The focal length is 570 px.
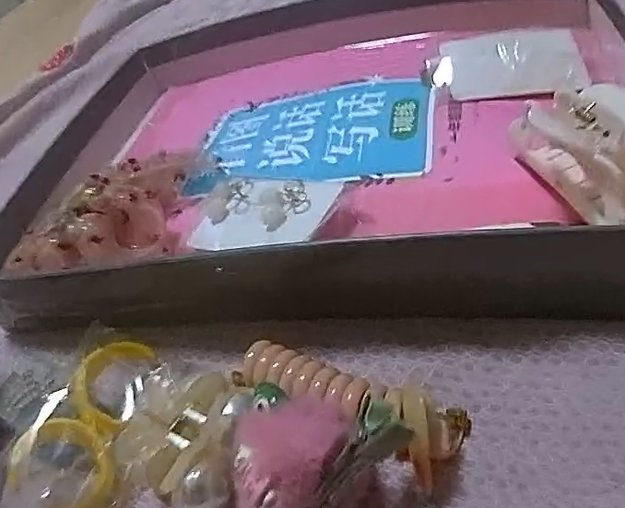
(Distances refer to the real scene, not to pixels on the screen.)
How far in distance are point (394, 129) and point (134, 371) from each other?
15.7 centimetres

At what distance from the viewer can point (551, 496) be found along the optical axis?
128 mm

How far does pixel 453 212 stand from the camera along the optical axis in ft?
0.69

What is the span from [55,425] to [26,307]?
0.267ft

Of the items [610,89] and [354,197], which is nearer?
[610,89]

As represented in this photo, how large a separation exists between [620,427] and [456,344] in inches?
2.25

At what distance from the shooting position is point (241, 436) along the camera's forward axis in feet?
0.47

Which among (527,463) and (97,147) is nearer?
(527,463)

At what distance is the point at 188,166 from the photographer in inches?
10.43

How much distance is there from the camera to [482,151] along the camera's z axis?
23.1 cm

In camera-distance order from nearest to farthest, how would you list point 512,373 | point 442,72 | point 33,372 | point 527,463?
1. point 527,463
2. point 512,373
3. point 33,372
4. point 442,72

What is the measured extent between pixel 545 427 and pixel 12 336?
9.51 inches

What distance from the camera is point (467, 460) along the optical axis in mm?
143

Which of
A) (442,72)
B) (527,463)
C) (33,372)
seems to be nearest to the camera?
(527,463)

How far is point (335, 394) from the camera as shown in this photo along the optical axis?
0.519 ft

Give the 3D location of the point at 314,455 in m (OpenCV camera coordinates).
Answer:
(0.001, 0.048, 0.130)

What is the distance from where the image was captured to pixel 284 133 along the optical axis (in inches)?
11.18

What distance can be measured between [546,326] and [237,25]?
11.29 inches

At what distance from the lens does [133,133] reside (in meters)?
0.36

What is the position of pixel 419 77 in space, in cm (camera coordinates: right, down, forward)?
(5.8, -9.6, 29.0)

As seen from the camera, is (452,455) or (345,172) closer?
(452,455)

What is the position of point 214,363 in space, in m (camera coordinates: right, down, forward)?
(-0.035, 0.039, 0.197)

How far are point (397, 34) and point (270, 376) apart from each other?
0.25 m
